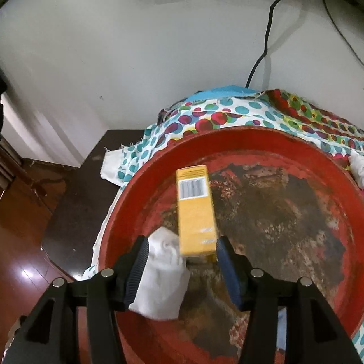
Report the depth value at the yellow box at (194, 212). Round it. approximately 14 cm
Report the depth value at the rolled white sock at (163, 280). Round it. approximately 12 cm
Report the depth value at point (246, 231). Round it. approximately 18 cm
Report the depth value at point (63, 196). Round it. approximately 44 cm
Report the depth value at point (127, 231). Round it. approximately 18 cm
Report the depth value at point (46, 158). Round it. approximately 114 cm
